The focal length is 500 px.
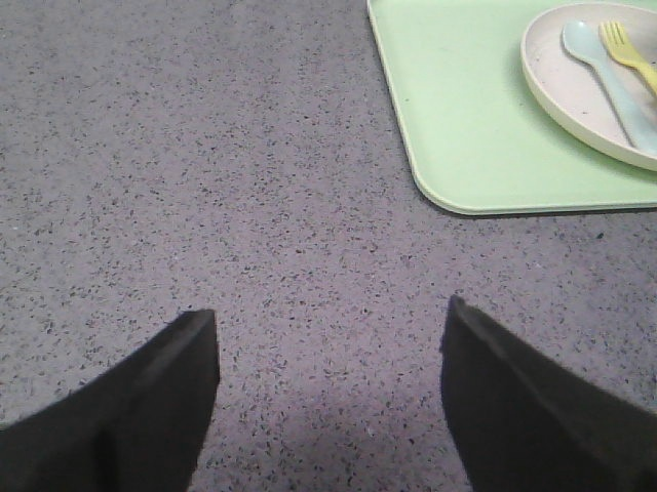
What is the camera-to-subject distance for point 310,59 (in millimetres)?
411

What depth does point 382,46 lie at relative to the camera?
0.408m

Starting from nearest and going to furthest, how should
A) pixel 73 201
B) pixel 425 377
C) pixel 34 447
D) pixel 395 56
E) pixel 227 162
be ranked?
pixel 34 447 < pixel 425 377 < pixel 73 201 < pixel 227 162 < pixel 395 56

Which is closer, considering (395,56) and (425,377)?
(425,377)

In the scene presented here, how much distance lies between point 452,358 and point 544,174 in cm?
28.0

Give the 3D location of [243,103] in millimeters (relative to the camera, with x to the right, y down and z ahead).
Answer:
(-63, -89, 373)

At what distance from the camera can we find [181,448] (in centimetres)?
9.0

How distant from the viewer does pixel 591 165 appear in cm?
36.2

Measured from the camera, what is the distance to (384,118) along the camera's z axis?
376 mm

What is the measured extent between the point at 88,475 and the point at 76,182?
0.940 ft

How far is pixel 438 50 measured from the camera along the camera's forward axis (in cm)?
43.1

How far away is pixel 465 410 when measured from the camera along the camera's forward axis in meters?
0.100

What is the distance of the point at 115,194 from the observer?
31.2 centimetres

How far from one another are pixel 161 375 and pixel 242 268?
0.679 feet

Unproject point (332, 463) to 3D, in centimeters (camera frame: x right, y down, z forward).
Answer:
(0.1, 11.0, 23.1)

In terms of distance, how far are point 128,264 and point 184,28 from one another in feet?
0.761

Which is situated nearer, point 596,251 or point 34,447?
point 34,447

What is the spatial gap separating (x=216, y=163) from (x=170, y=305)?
0.106 meters

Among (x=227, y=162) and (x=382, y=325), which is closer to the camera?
(x=382, y=325)

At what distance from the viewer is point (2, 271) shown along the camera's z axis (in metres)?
0.275

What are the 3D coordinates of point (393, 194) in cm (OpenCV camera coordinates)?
(4.2, -1.9, 33.1)

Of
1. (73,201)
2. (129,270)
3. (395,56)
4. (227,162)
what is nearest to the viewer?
(129,270)

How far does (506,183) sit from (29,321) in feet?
0.974
